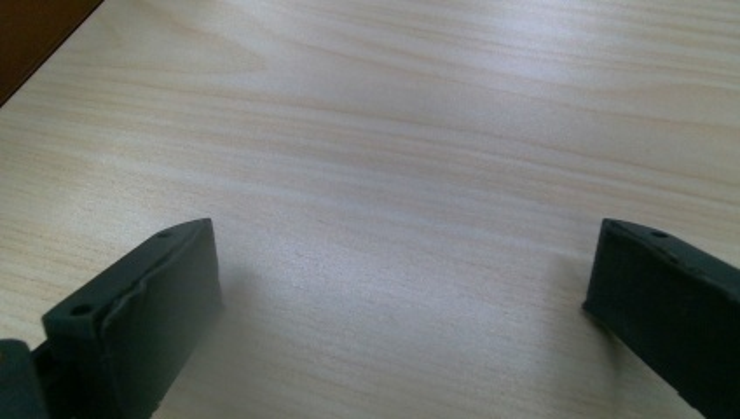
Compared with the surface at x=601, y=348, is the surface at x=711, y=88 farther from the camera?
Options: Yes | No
Yes
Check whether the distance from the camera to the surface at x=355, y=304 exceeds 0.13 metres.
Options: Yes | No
No
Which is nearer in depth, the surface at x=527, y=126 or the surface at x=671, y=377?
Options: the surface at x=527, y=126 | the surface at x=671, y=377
the surface at x=671, y=377
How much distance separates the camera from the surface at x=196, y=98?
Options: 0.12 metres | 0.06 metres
0.12 metres
